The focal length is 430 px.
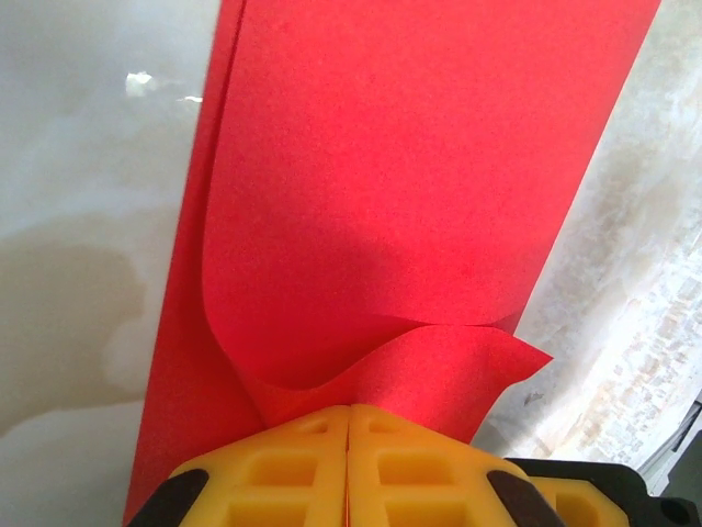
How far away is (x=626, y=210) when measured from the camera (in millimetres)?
139

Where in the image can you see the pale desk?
(77,220)

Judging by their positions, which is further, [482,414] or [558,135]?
[482,414]

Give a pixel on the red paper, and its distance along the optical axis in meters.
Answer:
(406, 164), 0.073 meters

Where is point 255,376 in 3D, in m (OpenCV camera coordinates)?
(-0.015, 0.018, 0.072)

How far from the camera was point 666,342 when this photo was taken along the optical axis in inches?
10.24

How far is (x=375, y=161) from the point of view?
2.72 inches

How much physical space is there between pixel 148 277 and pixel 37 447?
27 mm

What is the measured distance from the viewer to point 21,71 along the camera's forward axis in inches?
1.58

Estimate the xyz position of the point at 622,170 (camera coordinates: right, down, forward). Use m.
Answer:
(0.081, -0.028, 0.125)

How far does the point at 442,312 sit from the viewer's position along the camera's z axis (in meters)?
0.096

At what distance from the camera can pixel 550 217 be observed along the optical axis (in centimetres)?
10.9

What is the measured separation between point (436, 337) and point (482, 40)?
2.35 inches

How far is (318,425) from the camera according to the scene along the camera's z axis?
0.262 feet

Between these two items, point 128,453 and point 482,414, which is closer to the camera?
point 128,453

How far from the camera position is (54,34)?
0.133 feet

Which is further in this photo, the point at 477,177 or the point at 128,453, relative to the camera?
the point at 477,177

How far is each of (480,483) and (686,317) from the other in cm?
28.0

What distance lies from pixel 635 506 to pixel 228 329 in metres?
0.098
